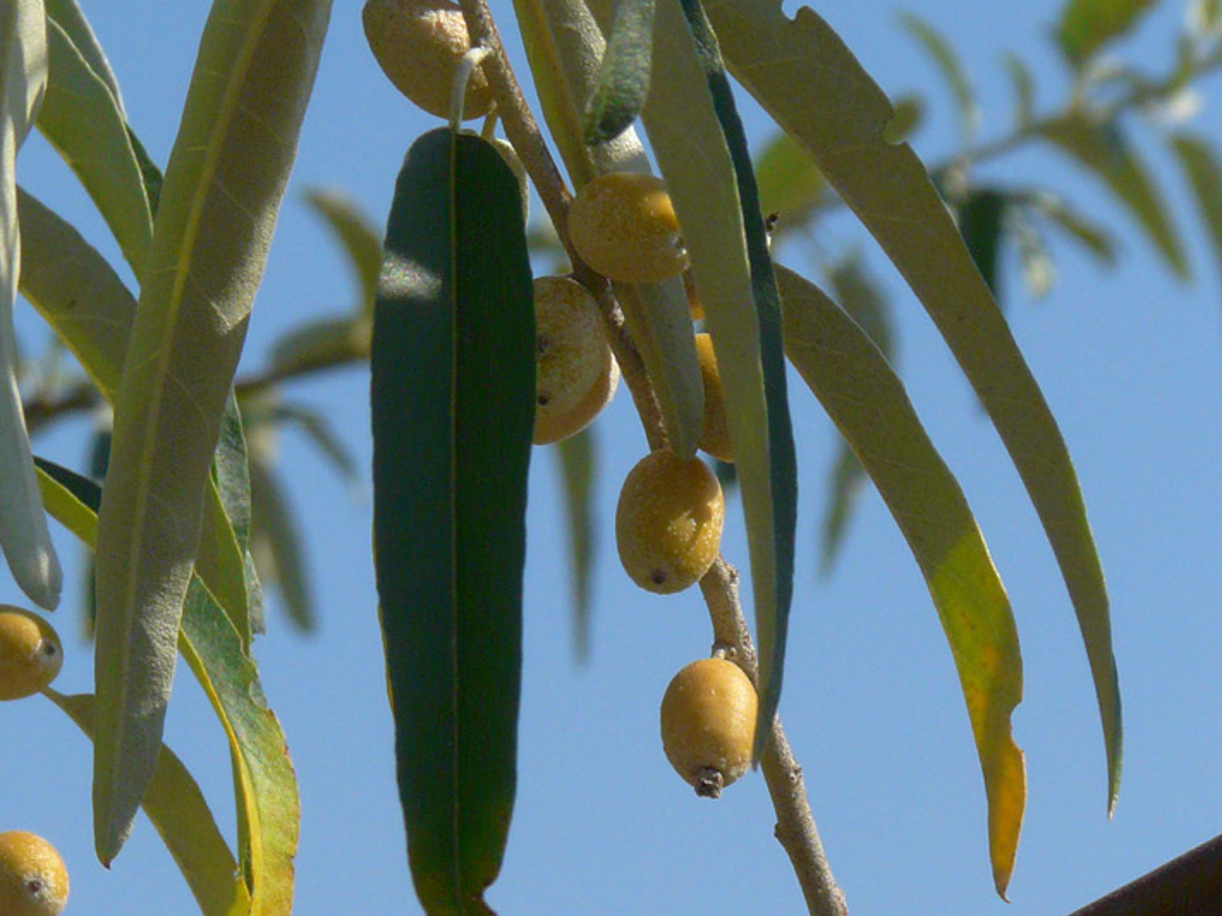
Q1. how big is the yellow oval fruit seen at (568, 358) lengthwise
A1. I'd say 1.1 cm.

